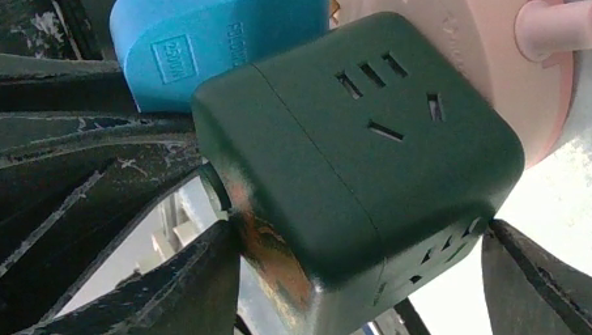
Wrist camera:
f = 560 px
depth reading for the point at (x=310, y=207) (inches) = 4.3
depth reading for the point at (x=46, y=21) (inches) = 13.4
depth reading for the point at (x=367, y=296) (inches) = 4.7
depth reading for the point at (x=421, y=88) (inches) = 4.8
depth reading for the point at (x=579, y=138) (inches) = 5.7
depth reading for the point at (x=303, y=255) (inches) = 4.1
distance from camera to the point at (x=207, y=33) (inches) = 5.5
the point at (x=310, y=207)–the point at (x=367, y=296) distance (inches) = 1.0
